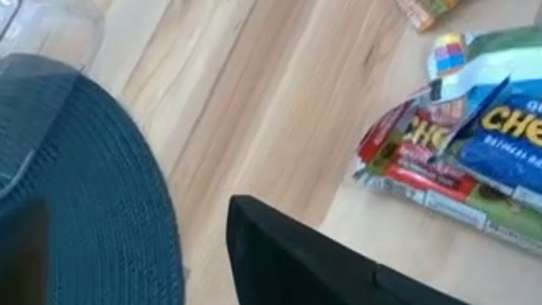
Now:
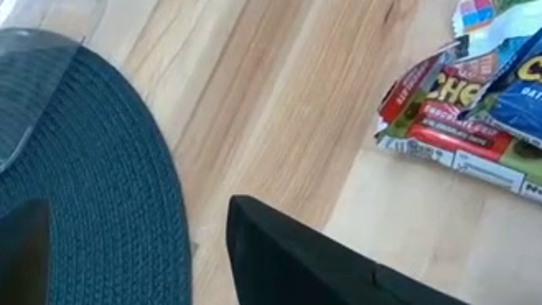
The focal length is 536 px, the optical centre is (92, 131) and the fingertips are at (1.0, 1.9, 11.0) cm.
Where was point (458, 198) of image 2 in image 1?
[429, 233]
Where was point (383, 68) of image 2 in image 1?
[363, 107]
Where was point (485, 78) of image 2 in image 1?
[455, 122]
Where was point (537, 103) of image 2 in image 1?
[498, 151]
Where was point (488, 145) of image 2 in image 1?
[455, 187]
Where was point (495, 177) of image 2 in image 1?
[461, 215]
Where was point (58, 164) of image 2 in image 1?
[59, 189]
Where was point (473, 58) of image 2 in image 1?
[445, 101]
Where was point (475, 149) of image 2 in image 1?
[444, 189]
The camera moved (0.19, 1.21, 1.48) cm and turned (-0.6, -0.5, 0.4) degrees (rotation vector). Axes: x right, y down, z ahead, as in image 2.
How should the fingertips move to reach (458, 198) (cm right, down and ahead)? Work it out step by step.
Same point in image 1: (429, 233)
Lens distortion: small
Corrected for the turn = (429, 233) rotated by (0.6, 0.5, -0.4) degrees = (436, 225)
Disparity in y = 225 - 198 = 27 px
Pixels from centre = 225 - 131 = 94 px
Depth = (focal length * move down - pixels from centre * move ahead) / disparity = (536 * 1.21 - 94 * 1.48) / 27 = (648.56 - 139.12) / 27 = 509.44 / 27 = 18.9 cm
Right of the camera ≈ 13.1 cm
Down from the camera ≈ 2.4 cm
From the fingertips = (right, down, depth) - fingertips = (13.1, 2.4, 18.9) - (1.0, 1.9, 11.0) = (12.1, 0.5, 7.9) cm
Between the fingers? no
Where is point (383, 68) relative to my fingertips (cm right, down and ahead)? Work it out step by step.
Same point in image 1: (363, 107)
Lens distortion: small
Corrected for the turn = (363, 107) rotated by (0.6, 0.5, -0.4) degrees = (369, 99)
Disparity in y = 99 - 68 = 31 px
Pixels from centre = 99 - 131 = -32 px
Depth = (focal length * move down - pixels from centre * move ahead) / disparity = (536 * 1.21 - (-32) * 1.48) / 31 = (648.56 - (-47.36)) / 31 = 695.92 / 31 = 22.4 cm
Right of the camera = (x - centre x) * depth / focal length = (383 - 92) * 22.4 / 536 = 12.2 cm
Down from the camera = (y - centre y) * depth / focal length = (68 - 131) * 22.4 / 536 = -2.6 cm
From the fingertips = (right, down, depth) - fingertips = (12.2, -2.6, 22.4) - (1.0, 1.9, 11.0) = (11.2, -4.5, 11.4) cm
Between the fingers? no
